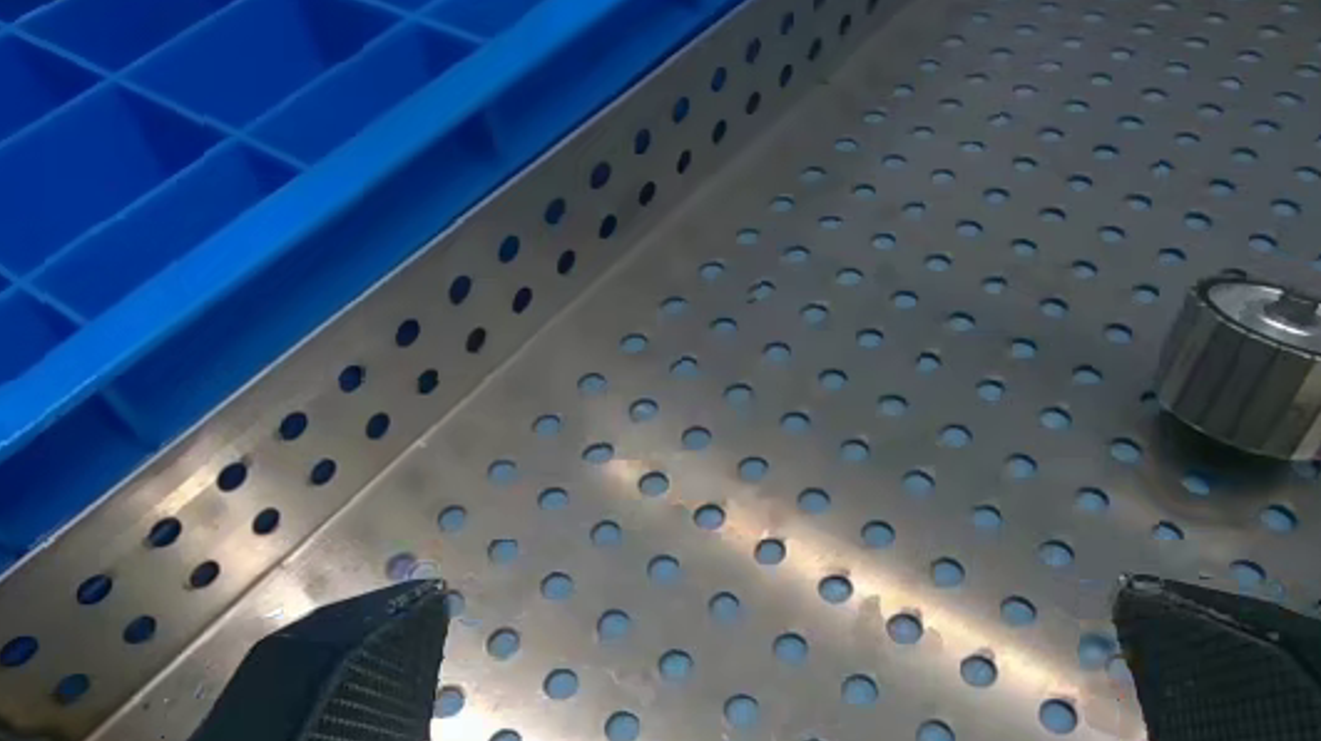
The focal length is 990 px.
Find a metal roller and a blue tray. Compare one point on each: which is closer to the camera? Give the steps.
Metal roller: pixel (1265, 369), depth: about 19.0 cm
Blue tray: pixel (115, 140), depth: about 26.5 cm
Compare the depths: 19.0 < 26.5
Closer to the camera: metal roller
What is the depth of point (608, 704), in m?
0.196
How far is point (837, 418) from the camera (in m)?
0.230
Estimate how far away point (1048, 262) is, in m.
0.253
